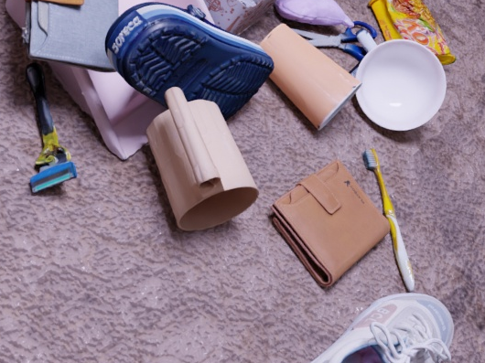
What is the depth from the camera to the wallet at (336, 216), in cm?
92.8
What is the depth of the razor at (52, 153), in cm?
79.2
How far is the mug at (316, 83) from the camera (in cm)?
102.2
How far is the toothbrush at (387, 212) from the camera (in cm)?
99.5
